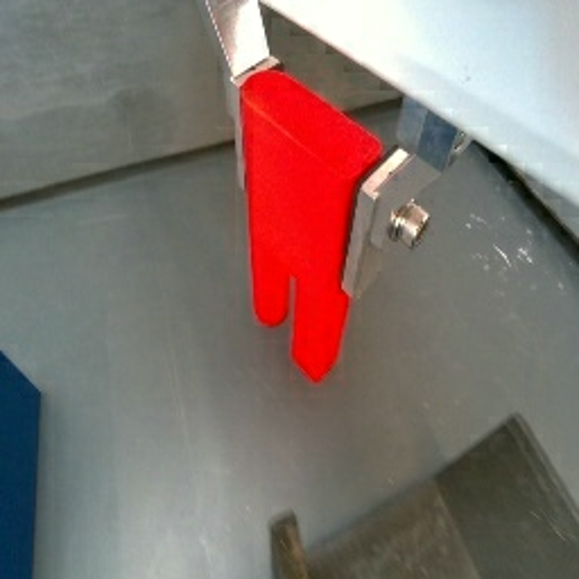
The actual distance between the spot at (213, 109) and the spot at (344, 510) is close to 0.213 meters.
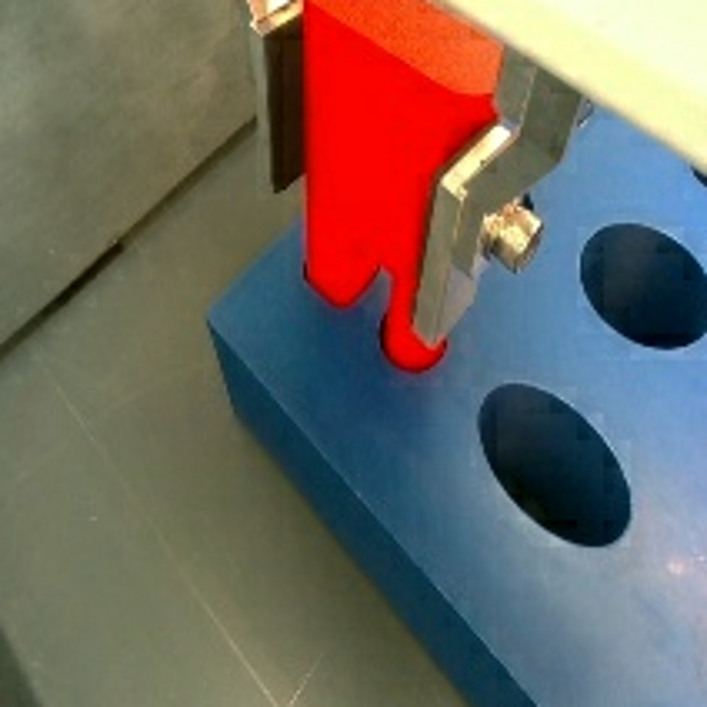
The actual distance between the spot at (668, 471) and the spot at (291, 408) is close to 0.110 meters.
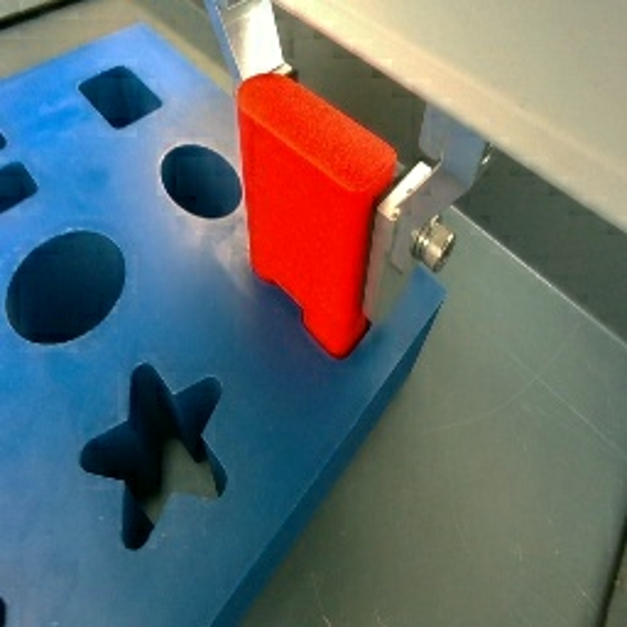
The actual distance between the spot at (255, 559) and the spot at (219, 155) is close to 0.142 meters.
